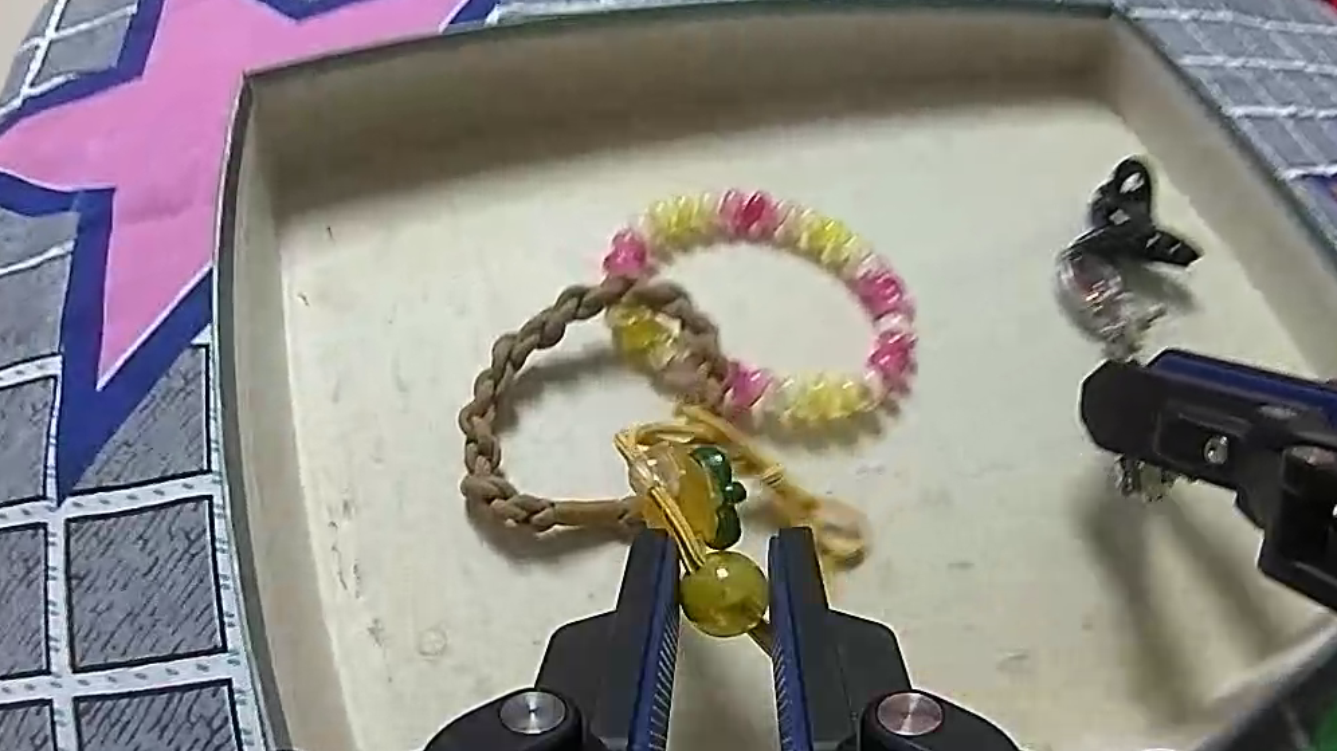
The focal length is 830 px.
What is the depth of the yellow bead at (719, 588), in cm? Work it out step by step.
True size ~ 1.2 cm
Edge pixels: (702, 564), (751, 630)
Size in the image = sqrt((751 - 702)**2 + (630 - 564)**2) = 82 px
Distance = focal length * true size / size in the image = 830 * 1.2 / 82 = 12.1 cm
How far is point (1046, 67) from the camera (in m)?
0.27
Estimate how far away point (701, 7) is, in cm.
21.2
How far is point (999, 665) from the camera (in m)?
0.15
